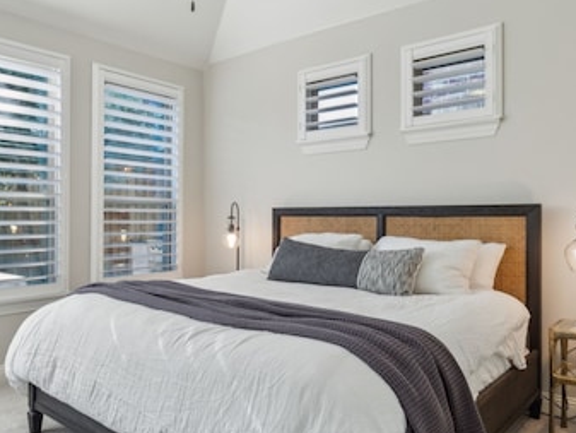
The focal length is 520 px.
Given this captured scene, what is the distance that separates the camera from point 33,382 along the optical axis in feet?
8.63

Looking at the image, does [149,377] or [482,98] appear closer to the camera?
[149,377]

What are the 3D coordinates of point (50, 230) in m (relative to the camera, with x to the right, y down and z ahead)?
(-1.85, 0.10, 3.94)

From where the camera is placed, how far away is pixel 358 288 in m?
3.21

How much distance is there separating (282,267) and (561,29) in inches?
90.5

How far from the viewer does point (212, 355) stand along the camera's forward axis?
1910 millimetres

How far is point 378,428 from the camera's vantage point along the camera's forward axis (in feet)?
5.18

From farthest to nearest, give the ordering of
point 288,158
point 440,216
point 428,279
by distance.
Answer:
point 288,158
point 440,216
point 428,279

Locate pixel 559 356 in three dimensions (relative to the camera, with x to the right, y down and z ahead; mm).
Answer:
(1593, 823, 3189)

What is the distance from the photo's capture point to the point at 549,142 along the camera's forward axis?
3332 millimetres

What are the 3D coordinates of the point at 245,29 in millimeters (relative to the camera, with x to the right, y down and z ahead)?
(-401, -1716, 4730)

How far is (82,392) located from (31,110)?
2.37 metres

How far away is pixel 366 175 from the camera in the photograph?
162 inches

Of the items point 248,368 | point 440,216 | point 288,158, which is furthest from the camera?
point 288,158

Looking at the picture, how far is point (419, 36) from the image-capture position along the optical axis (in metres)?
3.83

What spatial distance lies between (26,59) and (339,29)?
8.04 feet

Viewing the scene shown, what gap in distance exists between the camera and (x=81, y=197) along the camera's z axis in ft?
13.5

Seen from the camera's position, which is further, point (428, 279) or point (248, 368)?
point (428, 279)

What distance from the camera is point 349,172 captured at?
4.22 m

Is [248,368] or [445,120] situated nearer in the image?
[248,368]

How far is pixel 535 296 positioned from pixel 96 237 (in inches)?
128

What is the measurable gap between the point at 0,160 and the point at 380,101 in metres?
2.84

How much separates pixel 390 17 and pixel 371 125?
0.82m
